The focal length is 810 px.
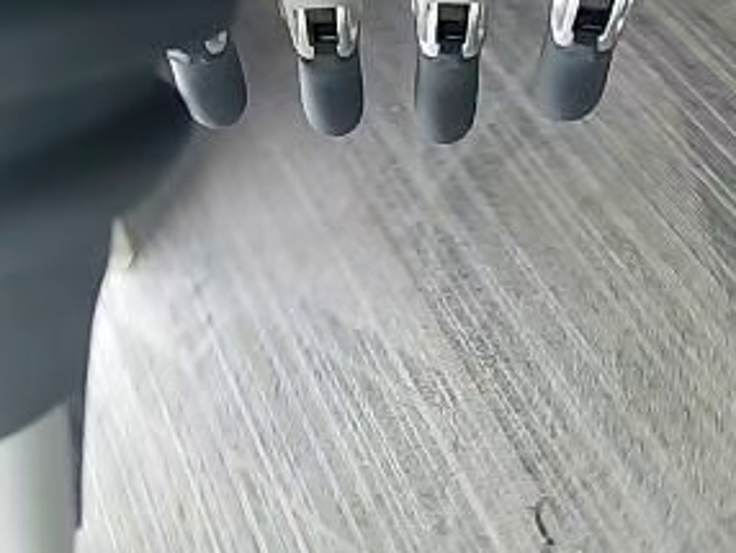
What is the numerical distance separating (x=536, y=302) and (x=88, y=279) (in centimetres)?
75.5

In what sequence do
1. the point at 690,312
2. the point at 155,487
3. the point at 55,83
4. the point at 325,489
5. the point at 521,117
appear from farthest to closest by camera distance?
the point at 155,487, the point at 325,489, the point at 521,117, the point at 690,312, the point at 55,83

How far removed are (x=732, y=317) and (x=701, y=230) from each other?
0.075m

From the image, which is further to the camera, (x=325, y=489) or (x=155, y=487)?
(x=155, y=487)

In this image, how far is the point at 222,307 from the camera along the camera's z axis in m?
1.209

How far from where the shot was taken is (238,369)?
46.58 inches

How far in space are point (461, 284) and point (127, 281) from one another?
765 mm

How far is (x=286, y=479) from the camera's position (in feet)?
3.617

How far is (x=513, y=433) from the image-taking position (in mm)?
824

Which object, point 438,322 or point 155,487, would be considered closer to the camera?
point 438,322

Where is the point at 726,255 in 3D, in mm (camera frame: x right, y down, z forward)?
(293, -17, 660)

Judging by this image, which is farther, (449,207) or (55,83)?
(449,207)

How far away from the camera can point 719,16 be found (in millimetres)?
654

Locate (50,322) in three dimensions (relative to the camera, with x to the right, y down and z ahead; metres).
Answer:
(-0.024, 0.004, 0.063)

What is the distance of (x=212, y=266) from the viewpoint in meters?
1.226

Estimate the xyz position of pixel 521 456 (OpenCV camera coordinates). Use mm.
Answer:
(153, 179, 820)

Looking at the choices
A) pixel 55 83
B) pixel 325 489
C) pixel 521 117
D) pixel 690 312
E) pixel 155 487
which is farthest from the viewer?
pixel 155 487

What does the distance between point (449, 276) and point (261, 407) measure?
1.296ft

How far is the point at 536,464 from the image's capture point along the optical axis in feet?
2.646

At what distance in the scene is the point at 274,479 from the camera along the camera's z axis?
1.123 meters

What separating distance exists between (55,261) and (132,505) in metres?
1.466

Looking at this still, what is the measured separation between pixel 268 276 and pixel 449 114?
0.928 metres

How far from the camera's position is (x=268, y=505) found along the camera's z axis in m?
1.135
